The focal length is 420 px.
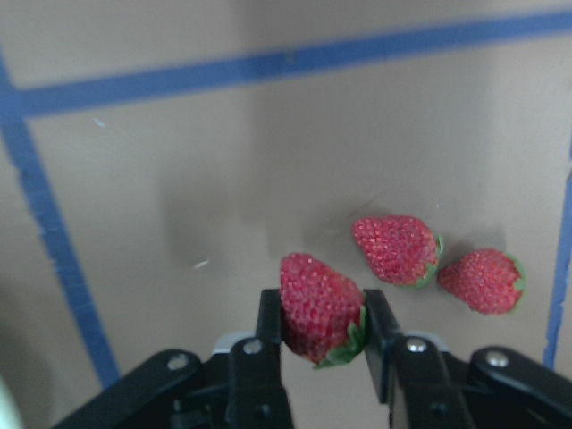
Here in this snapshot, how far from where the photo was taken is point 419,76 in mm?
170

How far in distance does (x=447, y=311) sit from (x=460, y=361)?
0.111m

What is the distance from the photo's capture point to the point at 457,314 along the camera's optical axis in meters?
0.221

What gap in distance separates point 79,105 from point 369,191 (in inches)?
4.62

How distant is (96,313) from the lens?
0.563 ft

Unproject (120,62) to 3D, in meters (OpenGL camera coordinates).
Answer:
(-0.059, 0.051, -0.142)

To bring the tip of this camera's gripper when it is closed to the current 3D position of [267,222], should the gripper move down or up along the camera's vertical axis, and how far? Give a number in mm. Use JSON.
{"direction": "up", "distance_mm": 34}

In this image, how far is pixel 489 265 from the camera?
7.42 inches

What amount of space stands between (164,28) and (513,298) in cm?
18.0

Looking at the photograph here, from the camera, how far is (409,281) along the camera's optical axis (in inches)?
6.75

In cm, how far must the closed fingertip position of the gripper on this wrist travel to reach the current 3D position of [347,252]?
4.0

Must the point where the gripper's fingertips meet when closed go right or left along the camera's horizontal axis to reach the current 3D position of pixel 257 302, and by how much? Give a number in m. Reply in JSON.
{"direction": "left", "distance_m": 0.027}

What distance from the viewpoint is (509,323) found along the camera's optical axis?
0.767 feet

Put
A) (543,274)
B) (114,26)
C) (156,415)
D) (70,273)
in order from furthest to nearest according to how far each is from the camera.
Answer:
1. (543,274)
2. (70,273)
3. (114,26)
4. (156,415)

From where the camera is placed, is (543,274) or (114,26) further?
(543,274)

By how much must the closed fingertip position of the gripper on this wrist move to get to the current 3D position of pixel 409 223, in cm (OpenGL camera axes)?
(3.7, 3.4, -1.4)

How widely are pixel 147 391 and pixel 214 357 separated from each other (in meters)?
0.021

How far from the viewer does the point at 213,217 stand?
0.556 ft

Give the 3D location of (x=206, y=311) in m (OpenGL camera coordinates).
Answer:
(-0.038, -0.043, -0.184)

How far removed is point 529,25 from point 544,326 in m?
0.166

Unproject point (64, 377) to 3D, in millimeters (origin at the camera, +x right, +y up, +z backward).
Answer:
(-97, -70, -177)

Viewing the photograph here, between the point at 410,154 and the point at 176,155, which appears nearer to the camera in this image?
the point at 176,155

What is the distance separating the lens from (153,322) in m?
0.179

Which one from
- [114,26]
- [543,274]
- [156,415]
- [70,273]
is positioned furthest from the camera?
[543,274]

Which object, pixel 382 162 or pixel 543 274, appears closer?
pixel 382 162

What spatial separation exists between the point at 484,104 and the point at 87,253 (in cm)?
17.6

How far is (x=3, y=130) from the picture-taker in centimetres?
14.1
